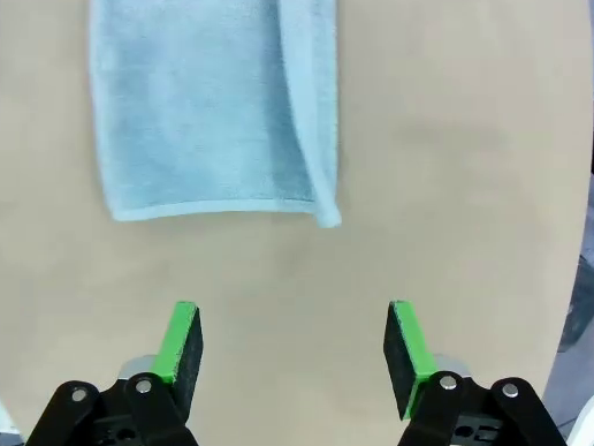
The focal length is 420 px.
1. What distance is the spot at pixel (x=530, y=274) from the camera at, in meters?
Measured from the camera, the spot at pixel (x=530, y=274) is 0.343m away.
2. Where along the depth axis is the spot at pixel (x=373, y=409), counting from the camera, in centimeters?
Relative to the camera, the spot at pixel (x=373, y=409) sits at a depth of 37.0cm.
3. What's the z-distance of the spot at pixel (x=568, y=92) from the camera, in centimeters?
Relative to the camera, the spot at pixel (x=568, y=92) sits at a depth of 28.8cm.
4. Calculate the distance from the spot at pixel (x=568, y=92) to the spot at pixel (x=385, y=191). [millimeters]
The 3D distance between the spot at pixel (x=568, y=92) and the spot at pixel (x=385, y=191) comes to 187mm.
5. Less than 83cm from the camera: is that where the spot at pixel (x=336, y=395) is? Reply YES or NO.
YES
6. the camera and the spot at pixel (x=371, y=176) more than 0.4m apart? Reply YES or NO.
NO
